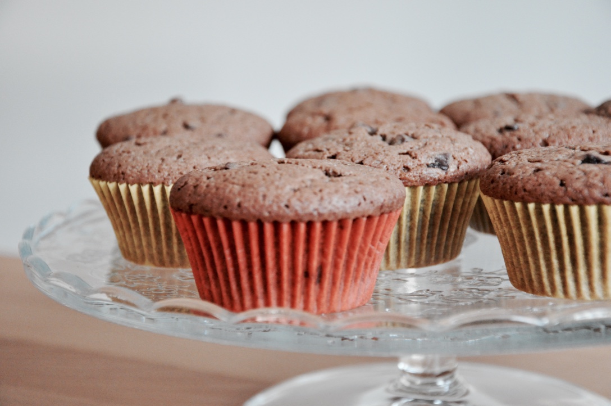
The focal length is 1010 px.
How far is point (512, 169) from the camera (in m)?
0.334
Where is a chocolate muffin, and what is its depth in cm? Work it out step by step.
Pixel: (287, 232)
Edge pixels: (181, 234), (391, 229)
Span in the image = √((391 - 181)² + (234 - 229)²) = 210 px
True span ≈ 6.5 cm
Distance from the camera = focal length · true span / span in the image = 1010 · 6.5 / 210 = 31.3 cm
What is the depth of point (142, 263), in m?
0.382
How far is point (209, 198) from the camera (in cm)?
30.4
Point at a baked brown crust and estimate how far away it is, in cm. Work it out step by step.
Pixel: (287, 191)
Edge pixels: (172, 191), (404, 189)
Span in the image = √((404 - 172)² + (191 - 189)²) = 232 px
True span ≈ 7.0 cm
Distance from the camera = focal length · true span / span in the image = 1010 · 7.0 / 232 = 30.5 cm
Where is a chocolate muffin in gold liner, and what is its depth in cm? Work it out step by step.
Pixel: (422, 177)
Edge pixels: (354, 126), (466, 229)
Span in the image = √((466 - 354)² + (229 - 126)²) = 152 px
True span ≈ 5.5 cm
Distance from the camera = focal length · true span / span in the image = 1010 · 5.5 / 152 = 36.5 cm
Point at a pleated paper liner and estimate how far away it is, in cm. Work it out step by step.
Pixel: (286, 261)
Edge pixels: (189, 258), (378, 261)
Span in the image = √((378 - 189)² + (261 - 258)²) = 189 px
True span ≈ 5.8 cm
Distance from the camera = focal length · true span / span in the image = 1010 · 5.8 / 189 = 31.0 cm
